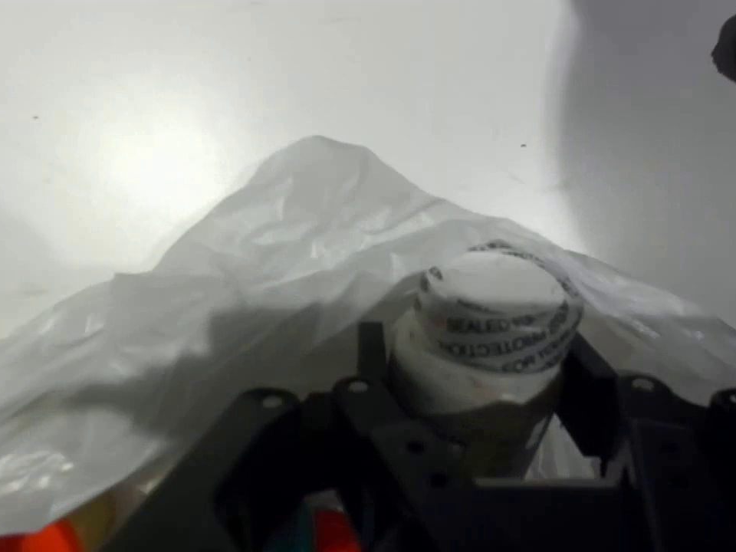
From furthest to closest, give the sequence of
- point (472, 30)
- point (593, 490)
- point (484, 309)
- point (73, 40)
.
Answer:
1. point (472, 30)
2. point (73, 40)
3. point (484, 309)
4. point (593, 490)

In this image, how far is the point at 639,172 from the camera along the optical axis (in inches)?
9.40

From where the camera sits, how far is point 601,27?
23.5cm

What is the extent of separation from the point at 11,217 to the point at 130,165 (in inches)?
1.82

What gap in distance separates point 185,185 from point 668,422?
6.93 inches

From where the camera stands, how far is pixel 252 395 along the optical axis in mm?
117

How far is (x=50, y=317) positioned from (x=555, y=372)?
17.4 cm

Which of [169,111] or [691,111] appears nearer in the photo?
[169,111]

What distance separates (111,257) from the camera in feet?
0.688

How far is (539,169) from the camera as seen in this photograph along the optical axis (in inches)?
9.16

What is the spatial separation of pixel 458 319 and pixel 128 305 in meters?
0.127

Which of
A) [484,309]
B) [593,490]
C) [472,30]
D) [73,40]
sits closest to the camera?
[593,490]

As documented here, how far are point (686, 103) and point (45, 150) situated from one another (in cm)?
25.8

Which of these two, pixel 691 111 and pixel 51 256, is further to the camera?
pixel 691 111

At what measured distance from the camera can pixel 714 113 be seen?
0.243m

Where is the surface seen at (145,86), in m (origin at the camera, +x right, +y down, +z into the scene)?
(-0.083, -0.071, 0.210)

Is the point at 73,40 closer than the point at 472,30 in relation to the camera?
Yes

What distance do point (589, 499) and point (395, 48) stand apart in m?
0.183

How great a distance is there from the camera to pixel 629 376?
12.9 centimetres

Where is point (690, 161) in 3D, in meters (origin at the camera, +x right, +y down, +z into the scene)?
(0.138, -0.049, 0.242)

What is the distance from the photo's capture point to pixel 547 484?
0.097 m

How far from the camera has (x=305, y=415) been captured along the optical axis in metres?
0.121

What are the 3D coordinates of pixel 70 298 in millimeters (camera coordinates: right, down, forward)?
(-110, 8, 207)
